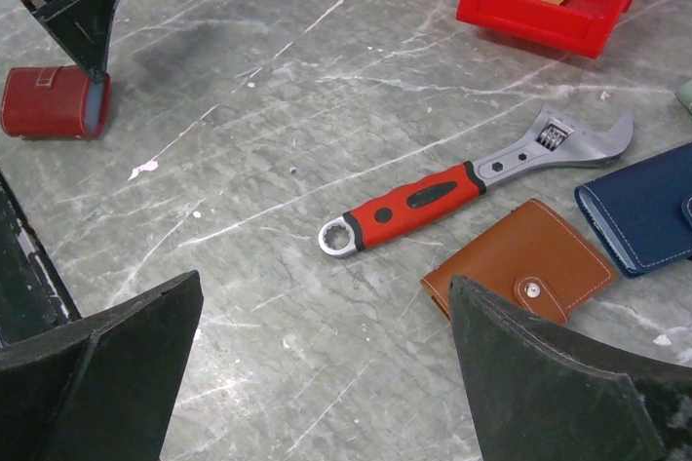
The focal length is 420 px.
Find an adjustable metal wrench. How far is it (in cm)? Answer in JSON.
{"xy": [558, 143], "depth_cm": 32.3}
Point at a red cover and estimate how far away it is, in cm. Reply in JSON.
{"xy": [53, 106], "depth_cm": 42.4}
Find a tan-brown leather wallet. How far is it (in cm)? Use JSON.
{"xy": [529, 258], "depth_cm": 28.9}
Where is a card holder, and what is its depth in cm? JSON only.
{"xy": [662, 209], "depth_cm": 28.0}
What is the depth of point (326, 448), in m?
0.293
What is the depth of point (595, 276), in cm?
27.6
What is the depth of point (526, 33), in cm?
34.4
